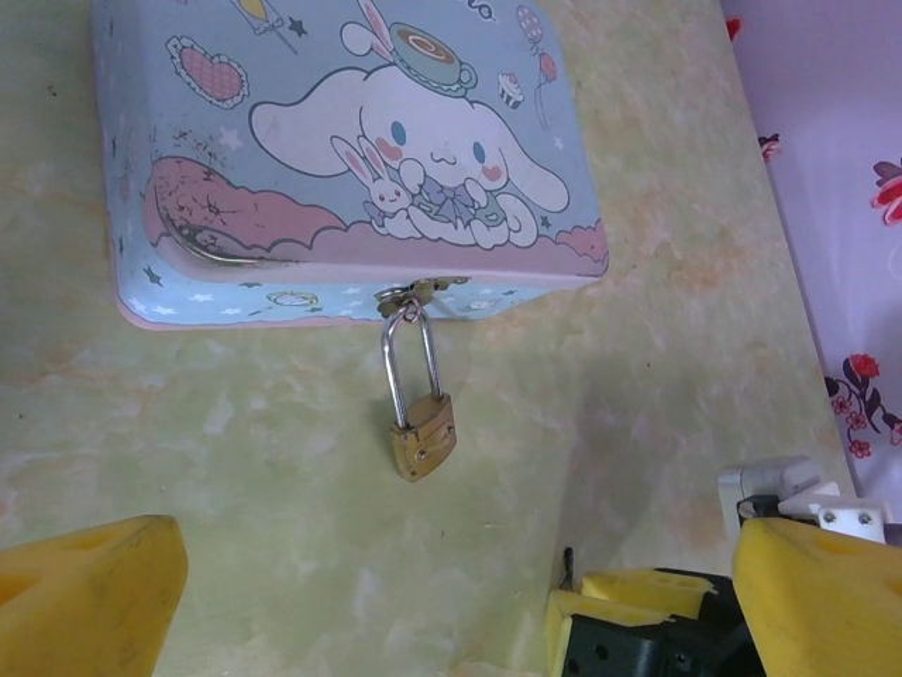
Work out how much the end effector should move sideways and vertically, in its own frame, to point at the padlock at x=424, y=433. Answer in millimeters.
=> left: 13 mm / down: 67 mm
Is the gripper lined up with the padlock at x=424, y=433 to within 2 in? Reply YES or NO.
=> NO
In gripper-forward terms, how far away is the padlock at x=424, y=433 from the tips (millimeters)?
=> 103 mm
